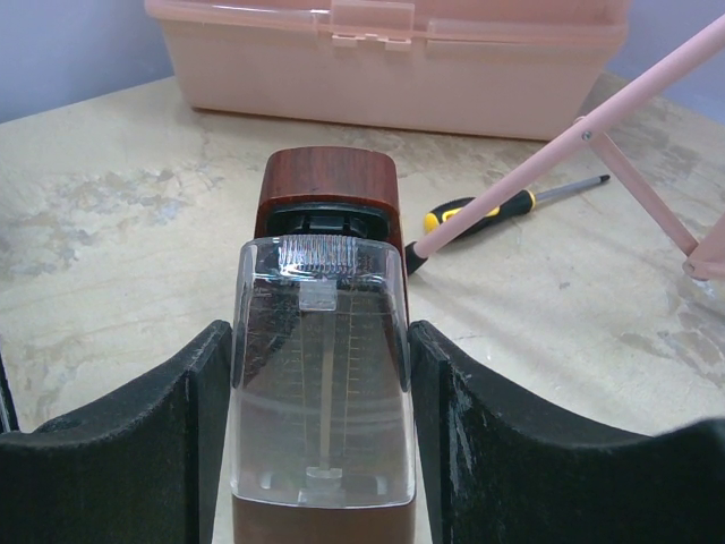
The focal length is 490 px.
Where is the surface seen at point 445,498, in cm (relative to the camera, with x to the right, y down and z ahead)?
(1.7, 4.7, 10.2)

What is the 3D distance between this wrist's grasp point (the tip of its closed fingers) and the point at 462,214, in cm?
20.8

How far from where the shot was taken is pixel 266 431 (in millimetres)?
114

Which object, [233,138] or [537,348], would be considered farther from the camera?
[233,138]

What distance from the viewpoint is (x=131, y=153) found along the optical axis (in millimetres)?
466

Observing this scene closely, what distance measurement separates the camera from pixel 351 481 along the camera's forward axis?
114 mm

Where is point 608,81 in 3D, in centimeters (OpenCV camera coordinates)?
(29.4, -22.9, 61.2)

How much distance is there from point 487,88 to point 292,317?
40.7 cm

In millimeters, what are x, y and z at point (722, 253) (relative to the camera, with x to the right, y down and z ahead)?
(233, -12, 334)

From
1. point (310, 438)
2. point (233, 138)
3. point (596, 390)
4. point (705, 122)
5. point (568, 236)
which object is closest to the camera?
point (310, 438)

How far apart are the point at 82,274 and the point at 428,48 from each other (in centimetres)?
33.6

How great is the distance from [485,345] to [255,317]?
0.827 feet

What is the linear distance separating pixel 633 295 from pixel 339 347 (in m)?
0.335

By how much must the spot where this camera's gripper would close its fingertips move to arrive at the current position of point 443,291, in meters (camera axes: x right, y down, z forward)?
(0.072, -0.003, 0.222)

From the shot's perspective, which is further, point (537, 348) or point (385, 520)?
point (537, 348)

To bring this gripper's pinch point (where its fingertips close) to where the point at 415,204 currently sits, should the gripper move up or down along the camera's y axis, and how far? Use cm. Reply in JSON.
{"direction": "up", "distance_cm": 7.6}

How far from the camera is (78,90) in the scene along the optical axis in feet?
1.832

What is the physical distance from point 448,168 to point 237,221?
205 mm

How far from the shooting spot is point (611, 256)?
406 millimetres

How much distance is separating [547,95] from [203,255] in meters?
0.338

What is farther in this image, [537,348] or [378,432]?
[537,348]

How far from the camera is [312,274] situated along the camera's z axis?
0.382 ft

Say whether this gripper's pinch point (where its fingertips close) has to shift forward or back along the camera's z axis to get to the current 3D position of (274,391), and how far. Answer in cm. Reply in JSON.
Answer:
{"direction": "back", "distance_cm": 3.4}

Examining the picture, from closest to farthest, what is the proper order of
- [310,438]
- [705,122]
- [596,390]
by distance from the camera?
1. [310,438]
2. [596,390]
3. [705,122]

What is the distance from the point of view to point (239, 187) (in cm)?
44.1

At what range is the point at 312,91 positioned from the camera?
476mm

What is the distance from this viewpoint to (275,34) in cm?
42.8
